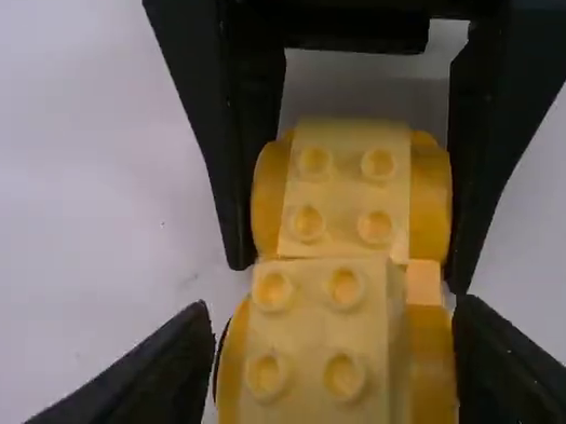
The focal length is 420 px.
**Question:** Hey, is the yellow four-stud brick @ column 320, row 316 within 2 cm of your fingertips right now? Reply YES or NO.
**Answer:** YES.

